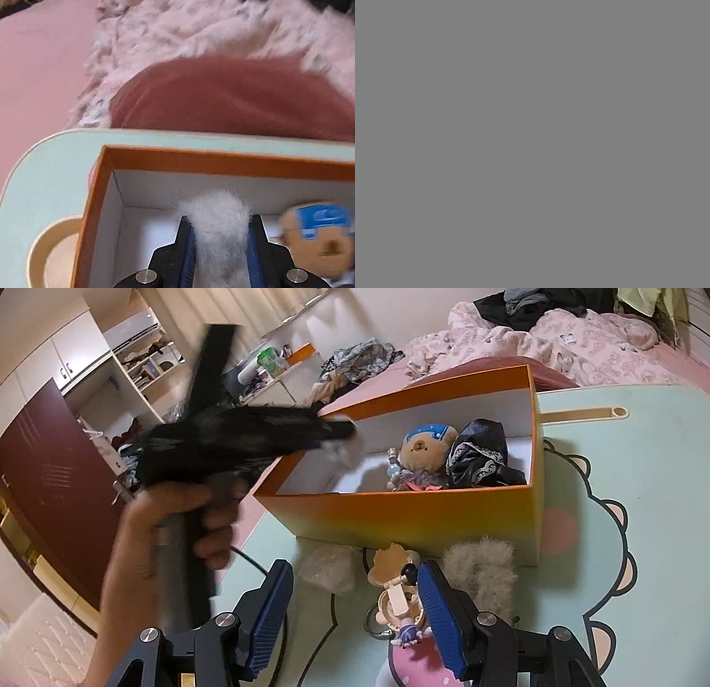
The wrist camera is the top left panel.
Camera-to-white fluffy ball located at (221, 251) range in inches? About 4.2 inches
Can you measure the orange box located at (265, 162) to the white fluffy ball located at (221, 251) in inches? About 2.3 inches
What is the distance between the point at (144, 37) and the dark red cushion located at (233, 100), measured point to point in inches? About 15.6 inches
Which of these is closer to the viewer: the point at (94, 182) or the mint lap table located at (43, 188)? The point at (94, 182)
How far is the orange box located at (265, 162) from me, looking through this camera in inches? About 5.6 inches
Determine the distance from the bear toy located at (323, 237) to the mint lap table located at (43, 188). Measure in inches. About 8.0 inches
